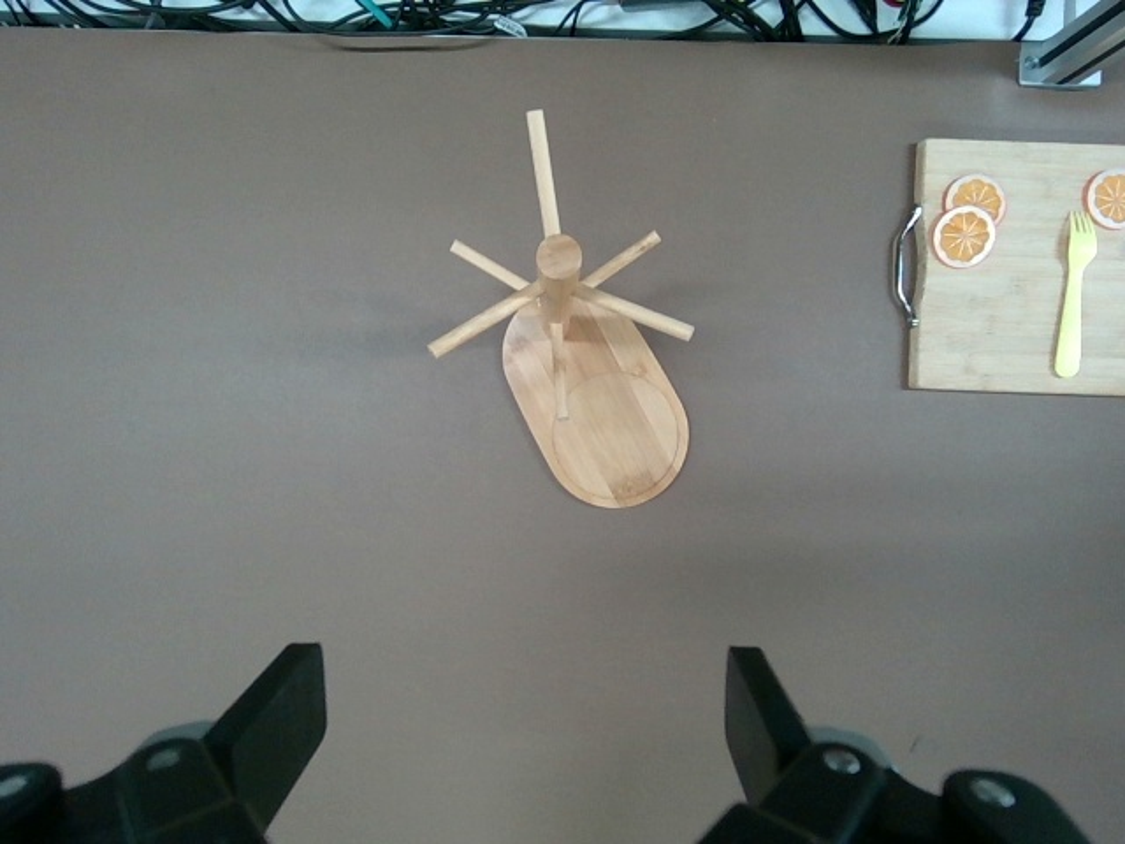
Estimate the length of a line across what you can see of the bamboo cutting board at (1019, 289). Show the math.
Physical span: about 23.7 cm
Endpoints: (1016, 390), (1024, 142)
Span in the image = sqrt((1024 - 1016)^2 + (390 - 142)^2) = 248 px
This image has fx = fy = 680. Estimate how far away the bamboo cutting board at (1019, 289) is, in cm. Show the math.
Depth = focal length * physical span / span in the image = 680 * 23.7 / 248 = 65.0 cm
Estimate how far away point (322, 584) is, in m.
0.65
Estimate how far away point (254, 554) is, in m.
0.65
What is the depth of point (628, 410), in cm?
64.5
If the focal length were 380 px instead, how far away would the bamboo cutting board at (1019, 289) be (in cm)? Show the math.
Depth = focal length * physical span / span in the image = 380 * 23.7 / 248 = 36.3 cm
